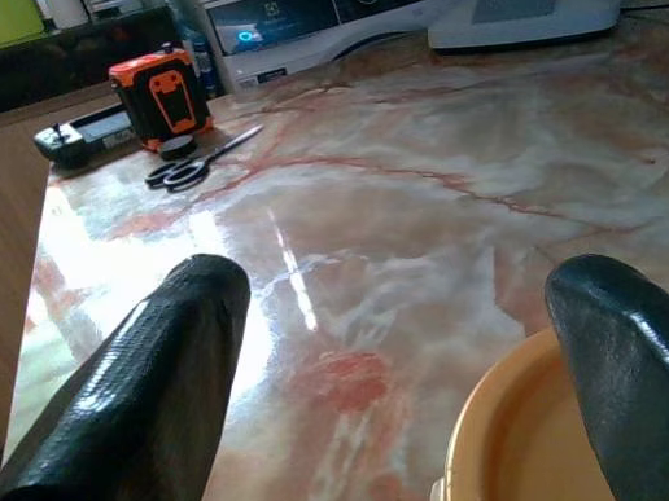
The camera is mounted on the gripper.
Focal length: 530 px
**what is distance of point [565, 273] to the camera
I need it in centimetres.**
9.6

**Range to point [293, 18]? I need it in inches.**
34.4

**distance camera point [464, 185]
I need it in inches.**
14.7

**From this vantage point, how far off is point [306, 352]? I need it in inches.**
10.6

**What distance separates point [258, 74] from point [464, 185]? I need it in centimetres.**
62.3

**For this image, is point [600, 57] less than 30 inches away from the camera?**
yep

